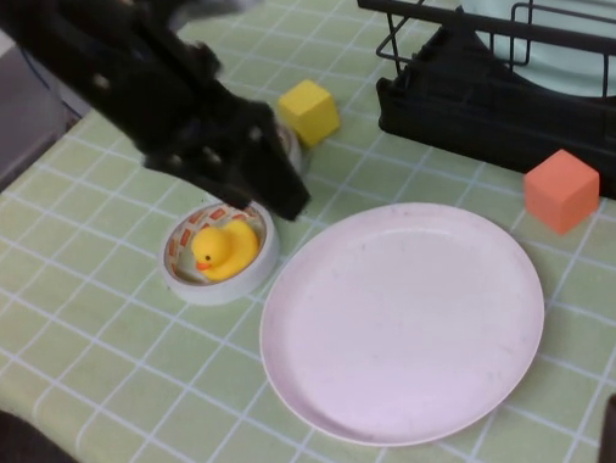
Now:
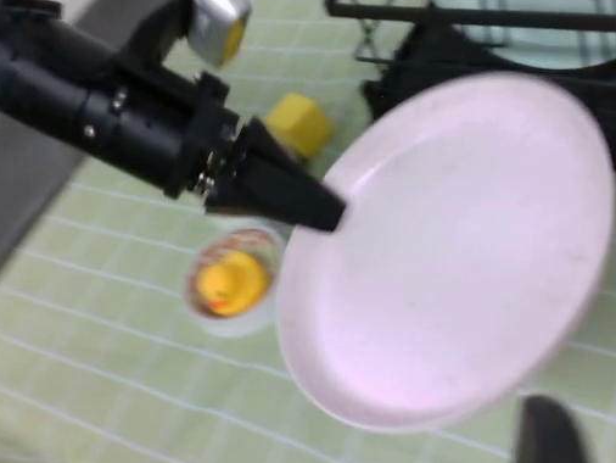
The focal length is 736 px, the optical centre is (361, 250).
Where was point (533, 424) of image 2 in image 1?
on the gripper
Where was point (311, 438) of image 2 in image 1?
[270, 418]
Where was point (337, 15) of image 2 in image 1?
[367, 8]
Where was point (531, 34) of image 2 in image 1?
[554, 56]
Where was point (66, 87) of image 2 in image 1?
moved
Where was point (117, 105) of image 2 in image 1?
moved
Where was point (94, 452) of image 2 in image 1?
[44, 402]
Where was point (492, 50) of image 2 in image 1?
[512, 67]
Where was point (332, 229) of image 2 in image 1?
moved
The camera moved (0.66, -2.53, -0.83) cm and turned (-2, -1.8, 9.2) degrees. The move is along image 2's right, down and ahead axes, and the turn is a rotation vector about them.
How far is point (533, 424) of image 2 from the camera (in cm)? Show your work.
In image 1: it moves with the camera, so can't triangulate
Estimated depth ≈ 10.8 cm
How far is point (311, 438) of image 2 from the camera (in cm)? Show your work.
In image 1: (270, 418)
Lens distortion: small
Without the rotation = (270, 418) rotated by (2, 1.8, -9.2) degrees = (320, 401)
Parallax in y = 401 - 438 = -37 px
Pixels from centre = 401 - 250 = 151 px
Depth = (focal length · move down - pixels from centre · move ahead) / parallax = (736 · (-2.53) - 151 · (-0.83)) / (-37) = (-1862.08 - (-125.33)) / (-37) = -1736.75 / (-37) = 46.9 cm
